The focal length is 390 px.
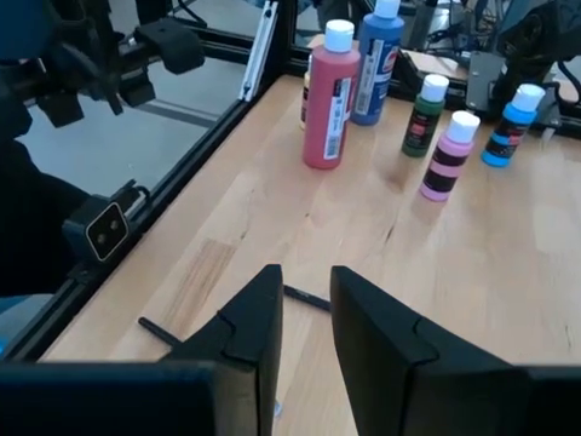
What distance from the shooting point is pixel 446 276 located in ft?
1.26

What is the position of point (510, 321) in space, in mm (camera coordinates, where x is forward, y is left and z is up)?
(353, -193, -91)

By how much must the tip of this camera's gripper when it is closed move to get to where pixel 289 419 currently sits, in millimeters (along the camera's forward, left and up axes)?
(174, 6, -127)

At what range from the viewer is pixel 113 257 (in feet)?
1.19

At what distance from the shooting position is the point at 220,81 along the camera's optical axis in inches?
92.16

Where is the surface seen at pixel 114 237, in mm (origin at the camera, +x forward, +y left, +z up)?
(357, 164, -18)

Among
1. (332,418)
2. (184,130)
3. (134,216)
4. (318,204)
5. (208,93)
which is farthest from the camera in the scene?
(208,93)

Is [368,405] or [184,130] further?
[184,130]

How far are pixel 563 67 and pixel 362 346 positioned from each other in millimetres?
625

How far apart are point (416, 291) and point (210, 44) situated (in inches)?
21.82

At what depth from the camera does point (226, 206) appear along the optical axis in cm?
43.1

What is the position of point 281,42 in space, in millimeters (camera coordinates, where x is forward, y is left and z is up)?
(614, 15, 275)

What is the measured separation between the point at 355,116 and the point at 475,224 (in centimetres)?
21.9

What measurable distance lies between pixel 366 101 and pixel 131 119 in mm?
1782

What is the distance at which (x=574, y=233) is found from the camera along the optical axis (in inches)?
17.13

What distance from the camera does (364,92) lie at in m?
0.52

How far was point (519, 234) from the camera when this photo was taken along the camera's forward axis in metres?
0.43

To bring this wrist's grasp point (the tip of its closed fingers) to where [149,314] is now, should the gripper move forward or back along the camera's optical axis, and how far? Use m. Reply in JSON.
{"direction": "forward", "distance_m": 0.223}

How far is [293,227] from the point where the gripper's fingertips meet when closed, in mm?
306

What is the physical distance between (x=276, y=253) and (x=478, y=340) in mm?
192

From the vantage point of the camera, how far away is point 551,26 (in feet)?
1.57

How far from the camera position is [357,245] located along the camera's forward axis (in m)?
0.40

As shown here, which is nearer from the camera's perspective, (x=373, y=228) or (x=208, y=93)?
(x=373, y=228)

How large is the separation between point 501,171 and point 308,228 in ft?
0.90

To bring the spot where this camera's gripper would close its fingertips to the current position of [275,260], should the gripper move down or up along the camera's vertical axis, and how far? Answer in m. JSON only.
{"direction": "down", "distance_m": 0.024}

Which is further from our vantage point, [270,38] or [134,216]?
[270,38]

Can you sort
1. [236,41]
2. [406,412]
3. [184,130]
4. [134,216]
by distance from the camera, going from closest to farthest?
[406,412]
[134,216]
[236,41]
[184,130]
